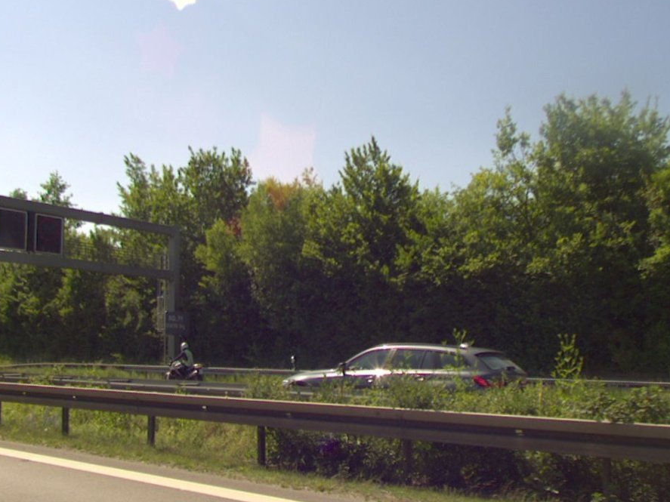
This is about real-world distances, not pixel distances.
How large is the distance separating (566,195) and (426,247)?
6023 mm

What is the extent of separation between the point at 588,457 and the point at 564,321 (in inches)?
943

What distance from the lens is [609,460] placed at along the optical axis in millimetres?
6364

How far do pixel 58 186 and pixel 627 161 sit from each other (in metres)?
43.5

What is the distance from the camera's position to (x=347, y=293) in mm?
35988

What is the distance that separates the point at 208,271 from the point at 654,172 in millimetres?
23487

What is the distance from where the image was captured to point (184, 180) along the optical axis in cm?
4771

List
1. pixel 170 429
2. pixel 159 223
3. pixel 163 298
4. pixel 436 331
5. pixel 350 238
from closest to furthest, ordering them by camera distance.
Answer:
pixel 170 429 < pixel 436 331 < pixel 350 238 < pixel 163 298 < pixel 159 223

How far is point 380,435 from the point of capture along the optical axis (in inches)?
300

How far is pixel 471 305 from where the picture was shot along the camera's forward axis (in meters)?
31.9

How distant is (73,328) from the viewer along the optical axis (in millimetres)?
49709

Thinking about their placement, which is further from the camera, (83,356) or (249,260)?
(83,356)

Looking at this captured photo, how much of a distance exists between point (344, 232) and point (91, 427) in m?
26.0

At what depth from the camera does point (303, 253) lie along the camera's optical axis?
122 ft

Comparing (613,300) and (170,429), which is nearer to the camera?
(170,429)

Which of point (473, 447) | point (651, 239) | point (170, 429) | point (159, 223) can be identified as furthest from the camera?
point (159, 223)

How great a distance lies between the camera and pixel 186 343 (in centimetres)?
4319

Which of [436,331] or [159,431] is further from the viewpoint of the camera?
[436,331]

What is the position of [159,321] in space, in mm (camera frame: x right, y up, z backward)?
(-9973, -3846, -41848)

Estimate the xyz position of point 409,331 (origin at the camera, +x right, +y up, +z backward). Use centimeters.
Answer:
(327, -352, -3391)

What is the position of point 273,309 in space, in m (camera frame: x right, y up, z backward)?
(-3.11, -2.87, -37.88)

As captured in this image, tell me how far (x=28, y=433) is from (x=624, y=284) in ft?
77.1

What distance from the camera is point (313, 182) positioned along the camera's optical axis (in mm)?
58672
